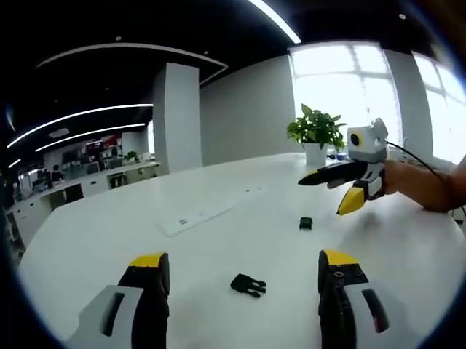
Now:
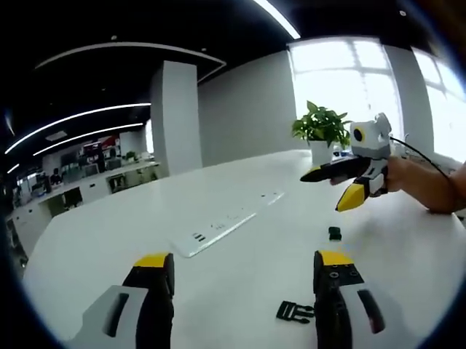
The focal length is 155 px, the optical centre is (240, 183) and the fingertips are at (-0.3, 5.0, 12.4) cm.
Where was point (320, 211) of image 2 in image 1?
[316, 209]
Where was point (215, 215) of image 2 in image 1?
[212, 210]
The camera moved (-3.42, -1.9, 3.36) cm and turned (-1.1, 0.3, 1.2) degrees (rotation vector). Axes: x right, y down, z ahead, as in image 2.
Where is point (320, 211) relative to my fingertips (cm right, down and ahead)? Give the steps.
Match in image 1: (316, 209)
Lens distortion: too large to triangulate
Depth by eye ≈ 28.0 cm
Right of the camera ≈ 16.1 cm
Down from the camera ≈ 5.7 cm
Offset = (right, down, depth) - fingertips = (16.1, 5.7, 28.0) - (-0.3, 5.0, 12.4) = (16.4, 0.7, 15.6) cm
Would the fingertips close on that exact spot? no
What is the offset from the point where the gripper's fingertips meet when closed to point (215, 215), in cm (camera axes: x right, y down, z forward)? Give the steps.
Match in image 1: (212, 210)
Lens distortion: too large to triangulate
Depth by eye ≈ 31.0 cm
Right of the camera = (x - centre x) * depth / focal length = (215 - 240) * 31.0 / 155 = -5.0 cm
Down from the camera = (y - centre y) * depth / focal length = (215 - 183) * 31.0 / 155 = 6.4 cm
Offset = (right, down, depth) - fingertips = (-5.0, 6.4, 31.0) - (-0.3, 5.0, 12.4) = (-4.7, 1.4, 18.6) cm
Would the fingertips close on that exact spot? no
